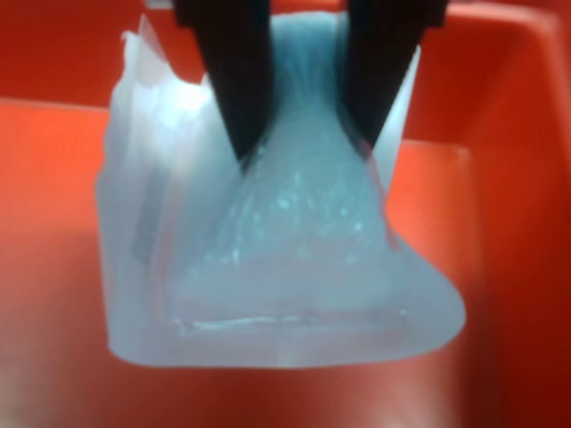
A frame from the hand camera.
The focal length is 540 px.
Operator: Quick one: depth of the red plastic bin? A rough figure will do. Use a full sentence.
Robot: Measured from the camera, the red plastic bin is 21 centimetres away.
